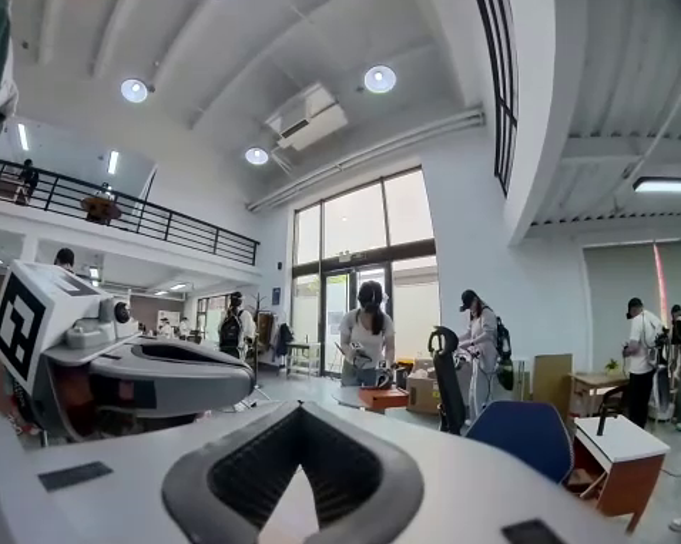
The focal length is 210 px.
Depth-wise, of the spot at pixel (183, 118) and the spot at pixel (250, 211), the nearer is the spot at pixel (183, 118).
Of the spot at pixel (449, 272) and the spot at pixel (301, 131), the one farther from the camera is the spot at pixel (301, 131).
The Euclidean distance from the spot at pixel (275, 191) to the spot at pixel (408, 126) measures three hundred eighteen centimetres.
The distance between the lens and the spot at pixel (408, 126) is three hundred seventy-five centimetres.
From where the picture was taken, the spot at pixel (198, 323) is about five hundred six centimetres away.
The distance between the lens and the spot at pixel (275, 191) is four hundred eighty-nine centimetres.
